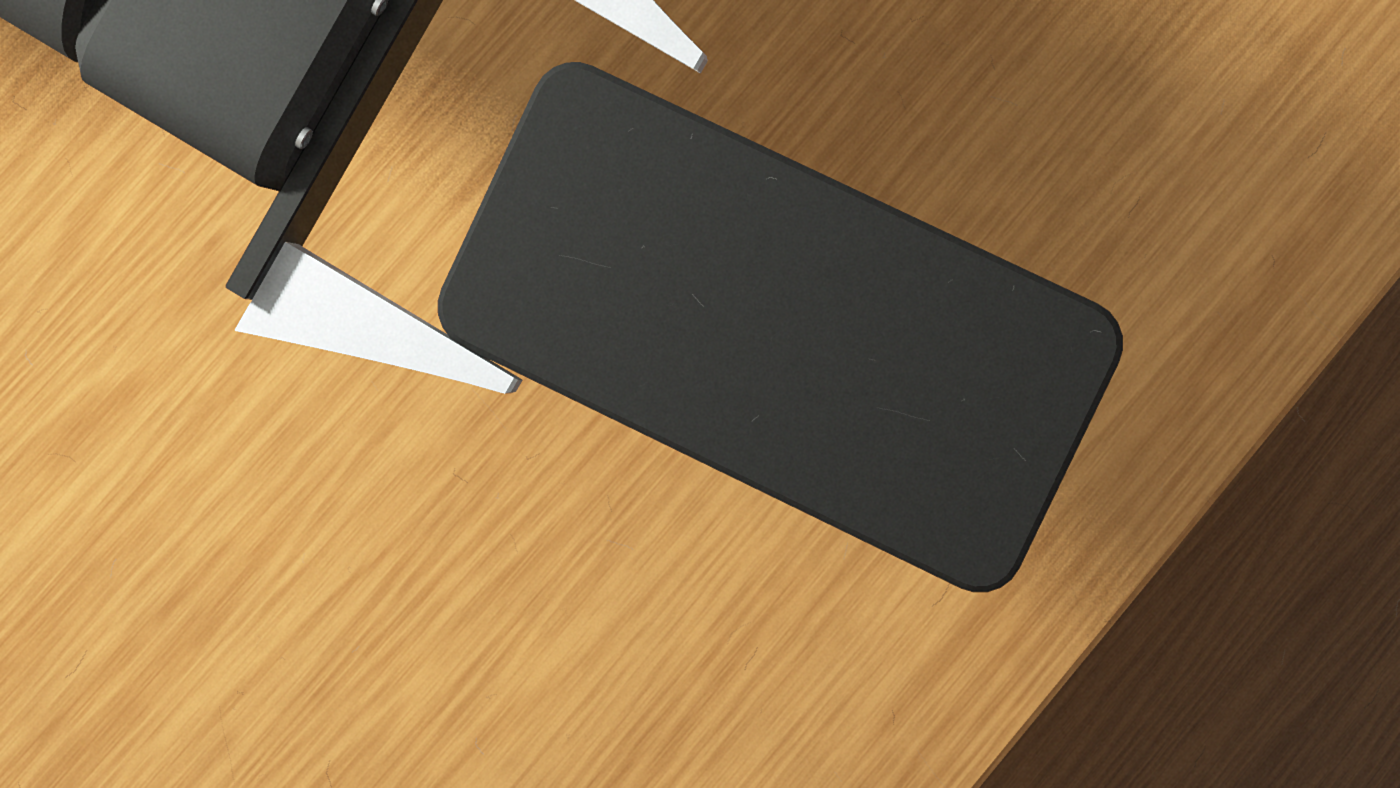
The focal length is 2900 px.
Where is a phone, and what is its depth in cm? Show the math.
Location: (780, 326)
Opposite edges: (489, 185), (1069, 465)
Apparent size = sqrt((1069 - 489)^2 + (465 - 185)^2) = 644 px
True size: about 14.3 cm
Distance = focal length * true size / apparent size = 2900 * 14.3 / 644 = 64.4 cm
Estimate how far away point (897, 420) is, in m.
0.638
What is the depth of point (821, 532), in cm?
96.1
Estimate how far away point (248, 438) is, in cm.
97.0
